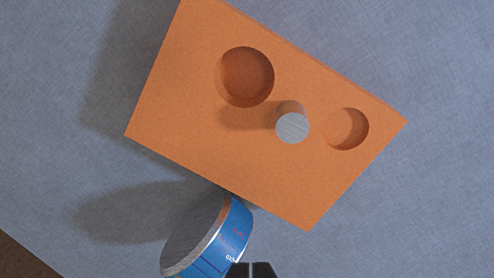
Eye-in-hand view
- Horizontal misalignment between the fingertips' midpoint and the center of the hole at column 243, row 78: 0.04 m
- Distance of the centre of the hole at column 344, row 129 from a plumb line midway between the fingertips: 0.06 m
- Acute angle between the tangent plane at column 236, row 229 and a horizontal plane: 68 degrees
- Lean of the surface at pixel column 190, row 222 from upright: 0 degrees
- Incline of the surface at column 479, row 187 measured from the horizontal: 0 degrees
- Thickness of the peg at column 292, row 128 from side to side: 0.02 m
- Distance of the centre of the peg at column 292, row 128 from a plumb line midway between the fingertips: 0.02 m
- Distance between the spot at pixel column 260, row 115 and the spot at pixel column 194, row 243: 0.11 m
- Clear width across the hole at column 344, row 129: 0.03 m
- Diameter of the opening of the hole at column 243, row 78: 0.04 m
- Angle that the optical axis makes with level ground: 65 degrees
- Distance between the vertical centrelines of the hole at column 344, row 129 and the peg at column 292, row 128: 0.04 m
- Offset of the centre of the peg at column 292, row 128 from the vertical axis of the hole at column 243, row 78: 0.04 m
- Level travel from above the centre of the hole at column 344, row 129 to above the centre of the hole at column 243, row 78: 0.08 m
